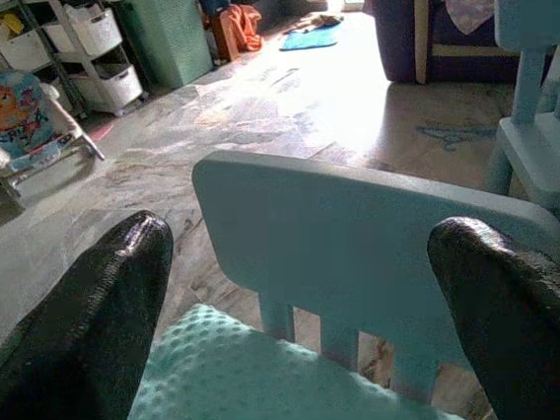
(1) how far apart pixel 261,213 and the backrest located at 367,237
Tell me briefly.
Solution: The distance separating pixel 261,213 and the backrest located at 367,237 is roughly 4.8 in.
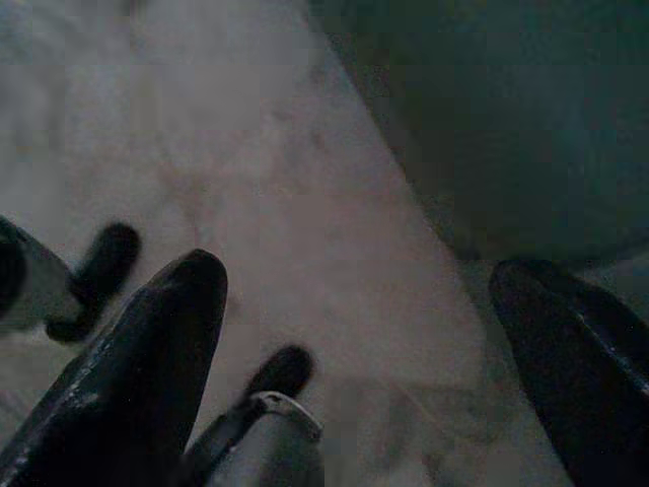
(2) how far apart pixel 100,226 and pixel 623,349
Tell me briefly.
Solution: The distance separating pixel 100,226 and pixel 623,349 is roughly 28.4 in.
